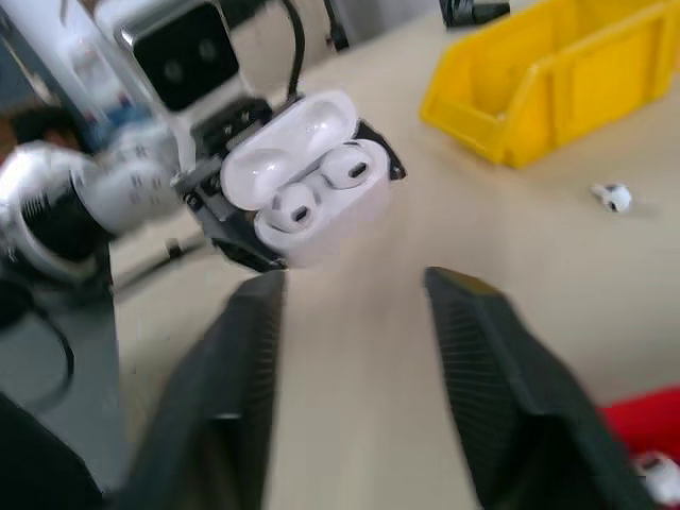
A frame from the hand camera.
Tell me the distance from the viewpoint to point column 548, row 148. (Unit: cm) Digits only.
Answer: 35.0
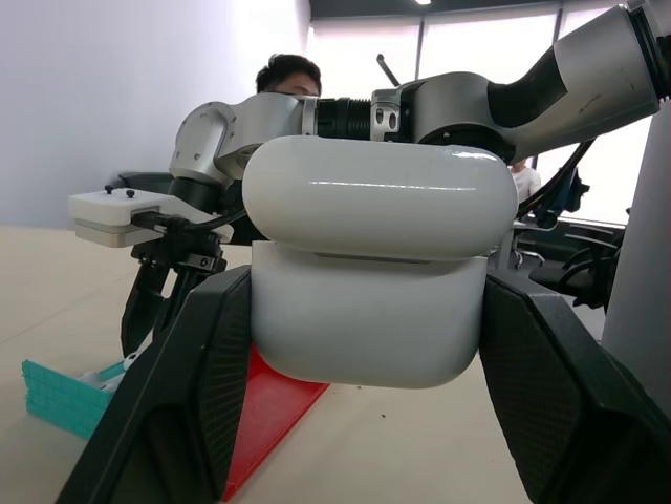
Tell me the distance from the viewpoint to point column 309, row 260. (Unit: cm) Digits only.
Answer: 8.6
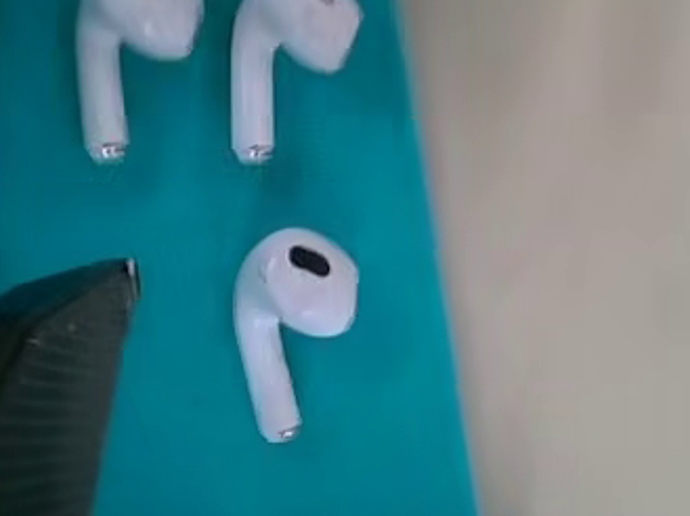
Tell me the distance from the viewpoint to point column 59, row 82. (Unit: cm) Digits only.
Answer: 17.4
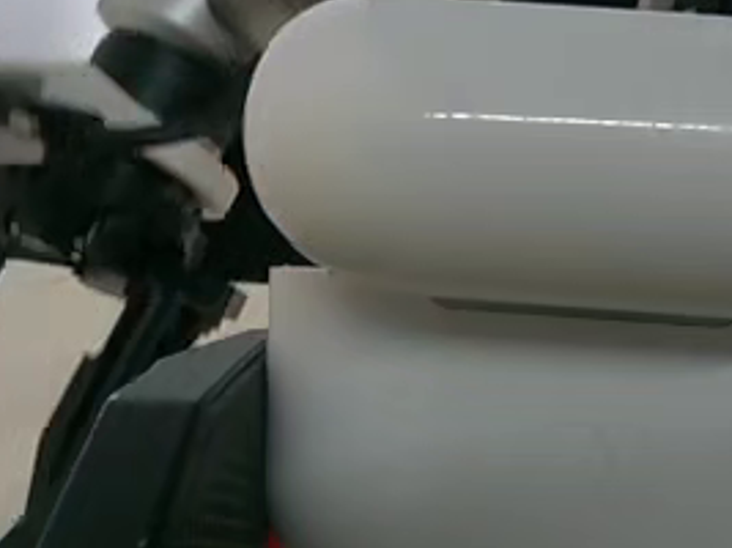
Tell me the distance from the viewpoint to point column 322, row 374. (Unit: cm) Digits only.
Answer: 8.7
